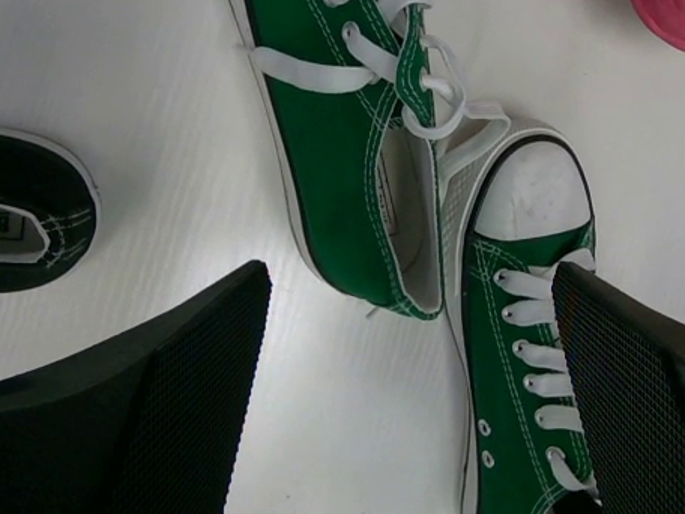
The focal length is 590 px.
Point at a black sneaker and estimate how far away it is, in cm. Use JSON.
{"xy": [20, 200], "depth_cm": 19.0}
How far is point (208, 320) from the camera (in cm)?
10.3
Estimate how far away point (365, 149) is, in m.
0.25
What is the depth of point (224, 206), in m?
0.28
